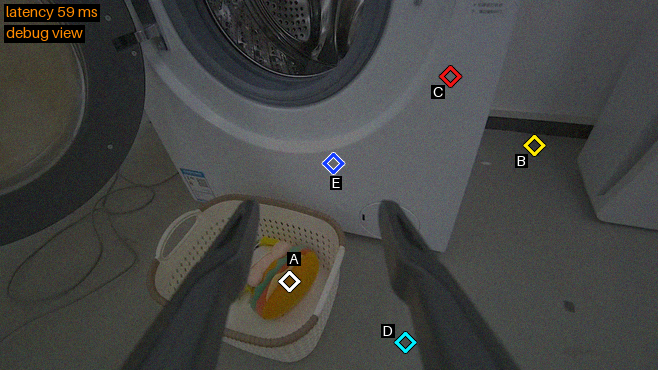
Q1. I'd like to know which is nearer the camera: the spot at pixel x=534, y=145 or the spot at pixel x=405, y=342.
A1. spot at pixel x=405, y=342

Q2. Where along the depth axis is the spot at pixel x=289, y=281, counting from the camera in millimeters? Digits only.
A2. 514

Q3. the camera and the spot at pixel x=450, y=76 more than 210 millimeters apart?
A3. Yes.

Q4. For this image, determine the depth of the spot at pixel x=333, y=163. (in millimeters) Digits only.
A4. 527

